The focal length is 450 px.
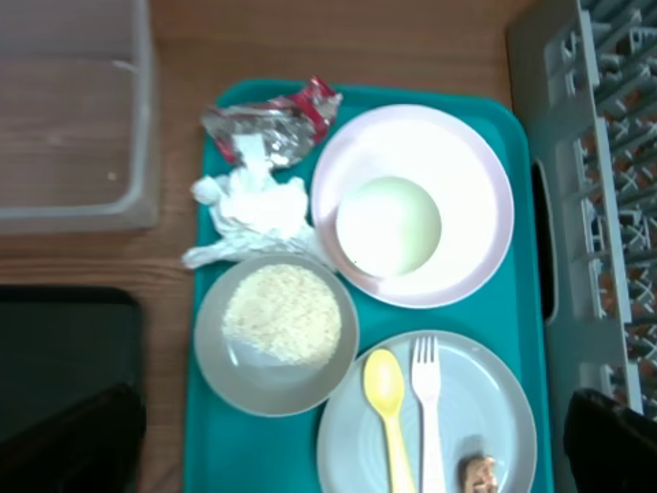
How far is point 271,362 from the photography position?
367 millimetres

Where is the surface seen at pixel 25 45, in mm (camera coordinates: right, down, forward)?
(-254, -168, 387)

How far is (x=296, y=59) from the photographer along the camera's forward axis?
16.97 inches

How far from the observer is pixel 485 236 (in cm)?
40.9

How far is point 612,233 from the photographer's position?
1.056ft

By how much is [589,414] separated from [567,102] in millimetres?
361

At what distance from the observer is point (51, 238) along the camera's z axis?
377 mm

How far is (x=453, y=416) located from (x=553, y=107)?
0.947 ft

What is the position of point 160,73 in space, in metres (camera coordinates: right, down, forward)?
(-0.152, -0.158, 0.414)

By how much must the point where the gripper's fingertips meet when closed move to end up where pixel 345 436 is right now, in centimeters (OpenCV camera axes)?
(0.9, 12.2, 26.9)

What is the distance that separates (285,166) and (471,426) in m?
0.276

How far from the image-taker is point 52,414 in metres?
0.352

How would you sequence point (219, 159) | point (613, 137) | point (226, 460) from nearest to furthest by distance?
1. point (226, 460)
2. point (219, 159)
3. point (613, 137)

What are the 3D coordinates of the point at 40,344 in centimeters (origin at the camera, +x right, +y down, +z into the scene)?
(-22.5, 7.7, 36.0)

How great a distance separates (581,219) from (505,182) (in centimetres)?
7.6

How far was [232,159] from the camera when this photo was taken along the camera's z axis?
0.377 m

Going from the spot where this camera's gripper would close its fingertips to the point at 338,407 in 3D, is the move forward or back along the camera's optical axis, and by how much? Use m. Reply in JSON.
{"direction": "forward", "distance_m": 0.269}

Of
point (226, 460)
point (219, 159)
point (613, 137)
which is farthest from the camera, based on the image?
point (613, 137)

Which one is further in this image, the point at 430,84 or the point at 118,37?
the point at 430,84

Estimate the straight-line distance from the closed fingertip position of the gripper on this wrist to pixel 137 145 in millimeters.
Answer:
260

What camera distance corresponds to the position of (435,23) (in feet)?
1.496

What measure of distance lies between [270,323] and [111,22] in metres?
0.273

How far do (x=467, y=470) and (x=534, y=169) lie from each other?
277mm

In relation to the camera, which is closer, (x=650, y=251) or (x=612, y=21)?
(x=650, y=251)

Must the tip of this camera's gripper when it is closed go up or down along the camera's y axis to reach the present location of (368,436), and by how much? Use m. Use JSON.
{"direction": "down", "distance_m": 0.124}

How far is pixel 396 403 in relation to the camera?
36.7 cm

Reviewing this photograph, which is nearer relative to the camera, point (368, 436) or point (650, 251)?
point (368, 436)
